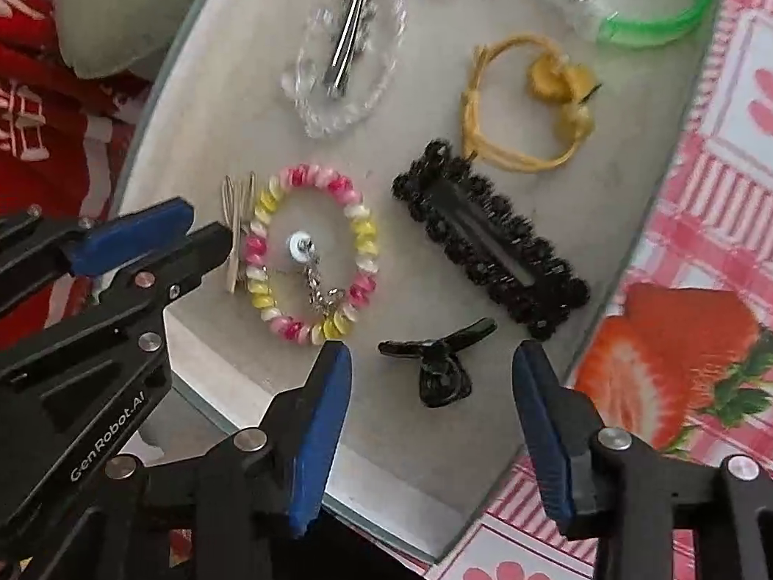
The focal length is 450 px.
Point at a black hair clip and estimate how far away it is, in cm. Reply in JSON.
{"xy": [472, 220], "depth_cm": 15.9}
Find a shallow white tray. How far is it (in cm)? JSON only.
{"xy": [414, 473], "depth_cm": 17.3}
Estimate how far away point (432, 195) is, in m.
0.163
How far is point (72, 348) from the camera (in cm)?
9.4
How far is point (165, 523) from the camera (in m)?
0.061
